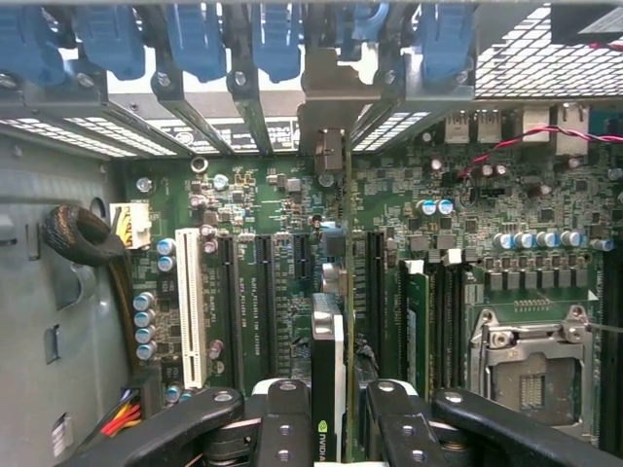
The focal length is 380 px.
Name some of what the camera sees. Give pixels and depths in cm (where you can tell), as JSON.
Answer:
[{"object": "bare CPU socket", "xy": [531, 369], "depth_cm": 22.6}, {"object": "blue latches", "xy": [194, 40], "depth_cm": 8.9}, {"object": "motherboard", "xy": [253, 194], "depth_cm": 21.3}, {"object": "gpu", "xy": [327, 340]}]

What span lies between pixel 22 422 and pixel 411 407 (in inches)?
5.42

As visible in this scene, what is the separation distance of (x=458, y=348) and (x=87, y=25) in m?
0.224

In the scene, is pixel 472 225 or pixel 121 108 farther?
pixel 472 225

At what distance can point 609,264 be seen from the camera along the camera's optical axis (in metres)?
0.226

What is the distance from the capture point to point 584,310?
0.228m

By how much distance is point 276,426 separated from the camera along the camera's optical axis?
8.5 cm

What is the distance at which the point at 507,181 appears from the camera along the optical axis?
21.9 centimetres

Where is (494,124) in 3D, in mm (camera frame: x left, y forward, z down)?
(-97, 201, -60)

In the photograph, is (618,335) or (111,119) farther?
(618,335)

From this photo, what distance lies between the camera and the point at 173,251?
0.209m

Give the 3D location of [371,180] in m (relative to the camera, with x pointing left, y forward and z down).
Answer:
(-0.034, 0.216, -0.032)

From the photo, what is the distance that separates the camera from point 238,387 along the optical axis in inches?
8.59

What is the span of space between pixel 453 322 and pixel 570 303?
0.074 m

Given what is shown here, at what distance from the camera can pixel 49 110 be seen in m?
0.105

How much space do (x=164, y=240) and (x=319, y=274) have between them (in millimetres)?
87

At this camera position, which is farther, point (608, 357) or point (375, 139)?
point (608, 357)

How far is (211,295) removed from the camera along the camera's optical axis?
21.5 cm
